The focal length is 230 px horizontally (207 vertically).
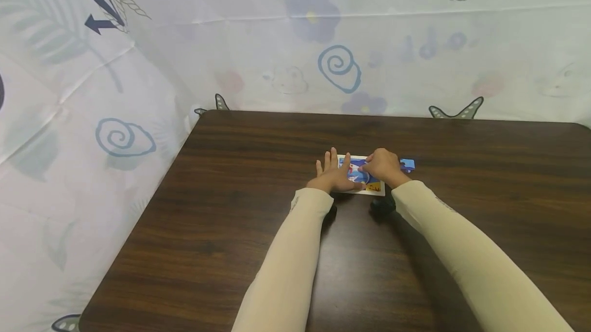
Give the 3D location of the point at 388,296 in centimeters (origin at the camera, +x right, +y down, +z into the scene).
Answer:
(15.4, 23.9, 38.4)

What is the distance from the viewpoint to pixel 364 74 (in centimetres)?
54.7

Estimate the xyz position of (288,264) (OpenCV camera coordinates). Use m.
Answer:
(-0.008, 0.128, 0.275)

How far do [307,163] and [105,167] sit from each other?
1.300 feet

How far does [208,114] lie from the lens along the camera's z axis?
721 millimetres

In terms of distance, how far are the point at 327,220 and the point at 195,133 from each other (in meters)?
0.453

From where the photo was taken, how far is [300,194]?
0.394 meters

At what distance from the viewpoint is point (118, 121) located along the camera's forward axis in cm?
46.5

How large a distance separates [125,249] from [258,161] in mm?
333

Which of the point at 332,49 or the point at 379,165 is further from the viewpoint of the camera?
the point at 332,49

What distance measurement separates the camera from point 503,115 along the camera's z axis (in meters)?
0.572

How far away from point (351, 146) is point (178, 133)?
44.8cm

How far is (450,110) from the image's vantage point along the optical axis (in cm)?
59.7

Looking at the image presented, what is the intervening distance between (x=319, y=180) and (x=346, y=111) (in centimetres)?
30.7

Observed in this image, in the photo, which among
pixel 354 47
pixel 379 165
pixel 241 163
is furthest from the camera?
pixel 241 163

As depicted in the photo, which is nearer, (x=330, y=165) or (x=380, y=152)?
(x=380, y=152)

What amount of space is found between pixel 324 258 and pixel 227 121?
49.4cm

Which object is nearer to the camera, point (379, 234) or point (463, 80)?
point (379, 234)

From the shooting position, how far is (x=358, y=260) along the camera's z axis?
420mm

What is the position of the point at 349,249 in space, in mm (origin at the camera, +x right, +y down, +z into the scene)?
(101, 172, 433)

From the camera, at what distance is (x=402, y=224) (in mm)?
453

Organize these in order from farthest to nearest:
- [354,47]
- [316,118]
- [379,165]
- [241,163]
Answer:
[316,118] > [241,163] > [354,47] > [379,165]

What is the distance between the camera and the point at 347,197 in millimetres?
495
